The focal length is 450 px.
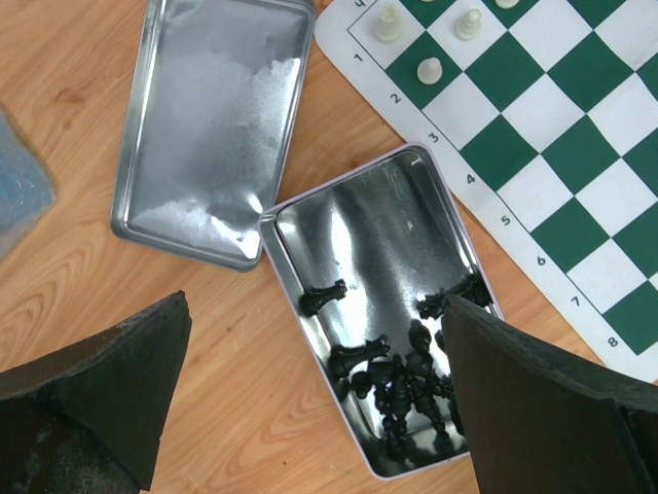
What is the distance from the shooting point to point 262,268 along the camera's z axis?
329mm

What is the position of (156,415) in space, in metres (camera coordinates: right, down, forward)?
(-0.046, 0.045, 0.118)

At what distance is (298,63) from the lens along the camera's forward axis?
1.000 ft

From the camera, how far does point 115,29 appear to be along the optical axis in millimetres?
321

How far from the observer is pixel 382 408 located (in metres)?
0.318

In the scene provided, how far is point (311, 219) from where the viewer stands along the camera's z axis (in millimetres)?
317

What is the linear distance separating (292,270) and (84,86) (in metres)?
0.208

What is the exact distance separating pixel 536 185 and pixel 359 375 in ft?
0.584

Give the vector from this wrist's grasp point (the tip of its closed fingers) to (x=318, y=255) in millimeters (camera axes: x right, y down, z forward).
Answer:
(-3, -13, 171)

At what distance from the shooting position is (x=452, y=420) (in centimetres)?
31.3

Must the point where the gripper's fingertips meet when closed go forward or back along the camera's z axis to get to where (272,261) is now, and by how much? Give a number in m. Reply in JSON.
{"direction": "forward", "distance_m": 0.161}

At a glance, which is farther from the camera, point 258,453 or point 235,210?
point 258,453

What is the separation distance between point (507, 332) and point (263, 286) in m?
0.239

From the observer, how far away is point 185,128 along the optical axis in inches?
12.64

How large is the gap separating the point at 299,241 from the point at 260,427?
0.150 m

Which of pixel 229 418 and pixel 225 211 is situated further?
pixel 229 418

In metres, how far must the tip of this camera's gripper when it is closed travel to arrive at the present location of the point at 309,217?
0.173

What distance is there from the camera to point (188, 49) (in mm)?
314

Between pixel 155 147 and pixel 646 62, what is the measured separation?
334mm

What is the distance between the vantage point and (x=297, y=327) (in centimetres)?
33.1

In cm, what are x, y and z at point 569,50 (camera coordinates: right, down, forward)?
(15.4, -12.6, 28.7)

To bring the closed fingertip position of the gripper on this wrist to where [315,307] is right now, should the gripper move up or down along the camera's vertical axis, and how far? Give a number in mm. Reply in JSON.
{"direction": "down", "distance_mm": 24}

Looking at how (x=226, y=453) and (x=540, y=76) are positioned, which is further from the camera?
(x=226, y=453)

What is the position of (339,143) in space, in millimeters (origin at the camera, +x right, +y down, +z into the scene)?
(7, -72, 312)

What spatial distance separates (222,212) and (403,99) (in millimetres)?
150
